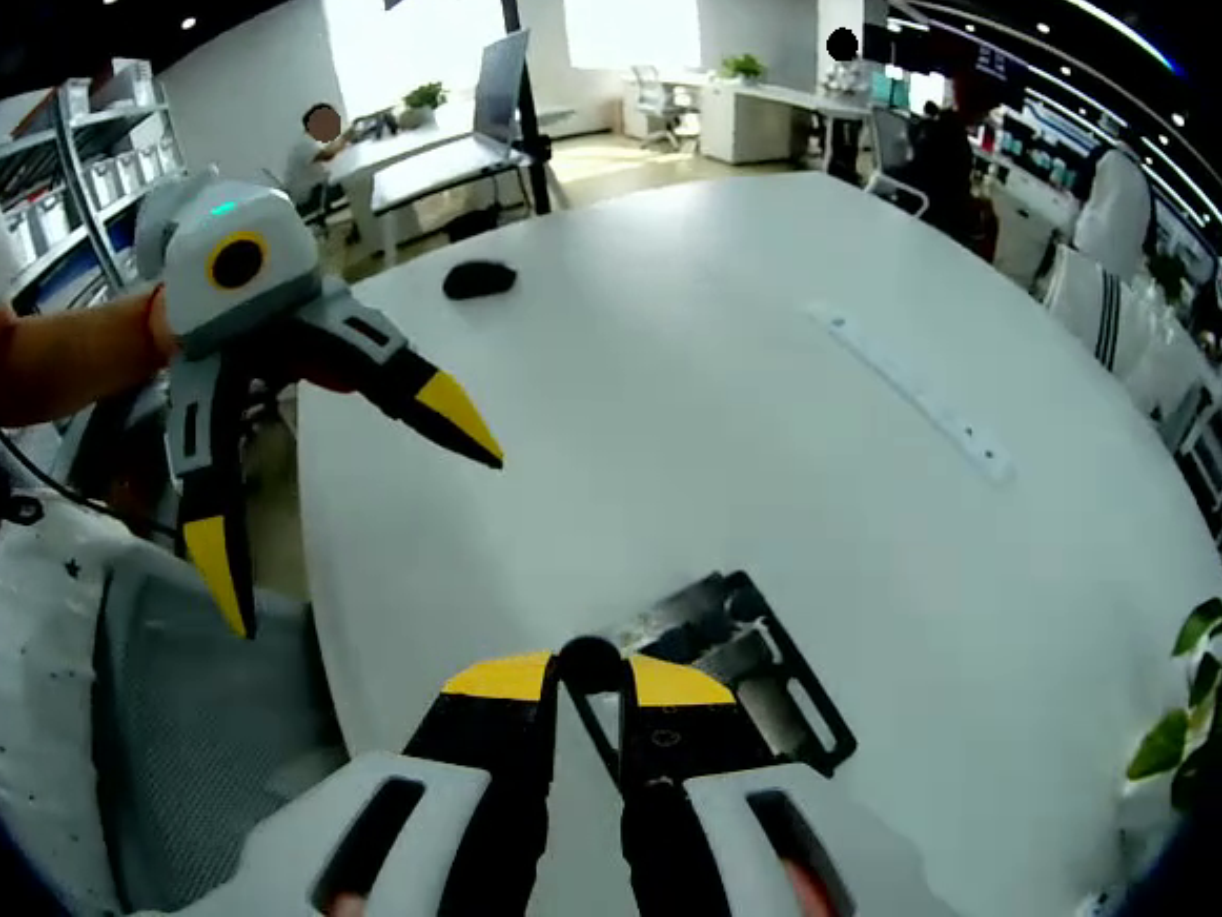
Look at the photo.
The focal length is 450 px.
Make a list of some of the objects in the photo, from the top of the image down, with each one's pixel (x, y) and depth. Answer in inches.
- gray mesh chair: [657, 102]; 130.6 in
- green potted plant: [421, 104]; 85.3 in
- white desk: [739, 123]; 113.2 in
- computer monitor: [497, 125]; 26.1 in
- white desk: [354, 169]; 59.2 in
- black computer mouse: [470, 278]; 20.9 in

